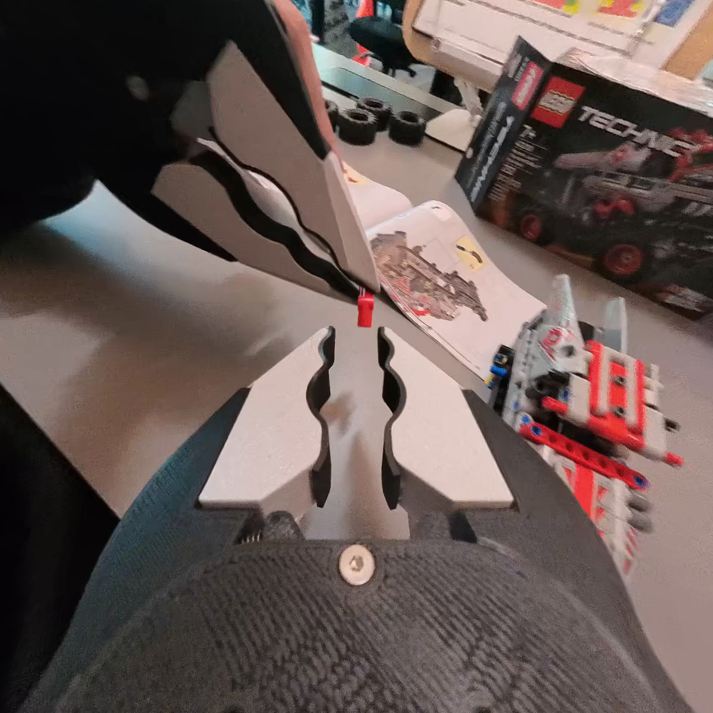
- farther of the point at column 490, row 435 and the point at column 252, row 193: point at column 252, row 193
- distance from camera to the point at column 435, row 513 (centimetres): 6.0
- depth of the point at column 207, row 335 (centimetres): 22.3
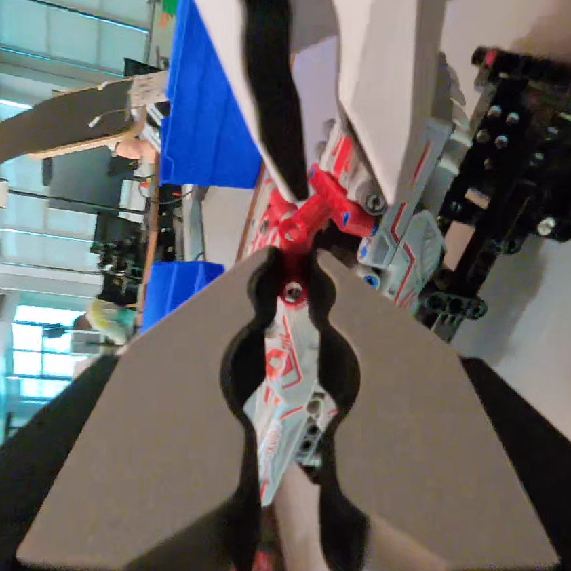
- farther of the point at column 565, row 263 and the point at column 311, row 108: point at column 311, row 108
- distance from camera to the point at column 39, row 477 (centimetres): 7.3
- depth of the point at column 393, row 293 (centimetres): 16.9
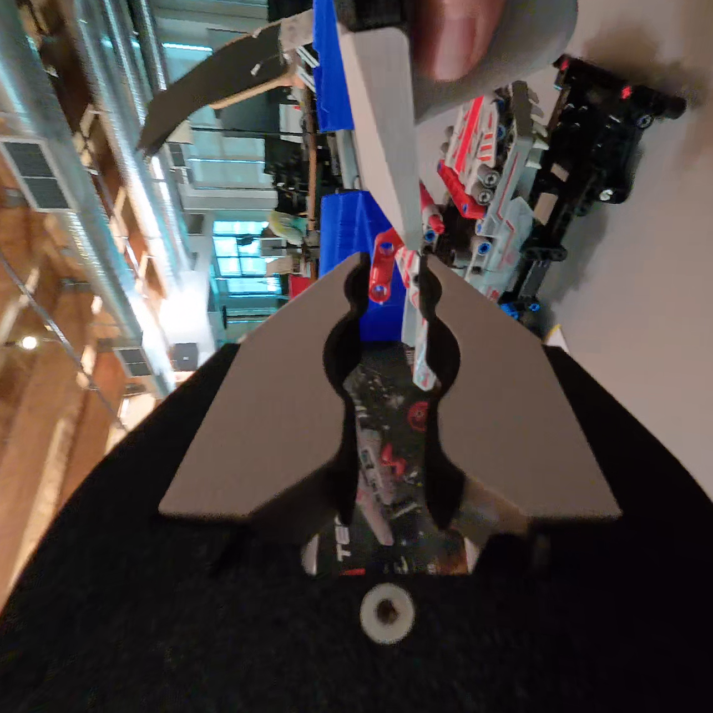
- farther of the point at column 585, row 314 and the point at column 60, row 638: point at column 585, row 314
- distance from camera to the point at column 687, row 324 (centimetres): 16.3
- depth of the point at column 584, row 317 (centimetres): 22.4
